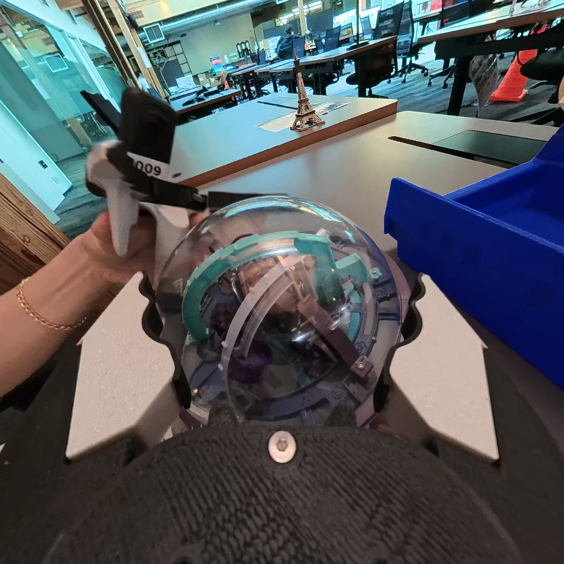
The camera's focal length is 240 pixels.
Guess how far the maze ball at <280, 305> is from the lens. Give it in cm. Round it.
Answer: ~12cm
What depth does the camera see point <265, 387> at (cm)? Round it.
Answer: ~11cm
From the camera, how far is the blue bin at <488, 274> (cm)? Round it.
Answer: ~18cm
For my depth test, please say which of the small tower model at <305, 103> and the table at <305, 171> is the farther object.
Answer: The small tower model
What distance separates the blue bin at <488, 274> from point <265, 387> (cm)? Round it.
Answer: ~18cm
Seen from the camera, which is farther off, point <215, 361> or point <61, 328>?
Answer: Point <61, 328>
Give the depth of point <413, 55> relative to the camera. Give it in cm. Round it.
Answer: ~404cm
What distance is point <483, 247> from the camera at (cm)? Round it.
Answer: ~17cm
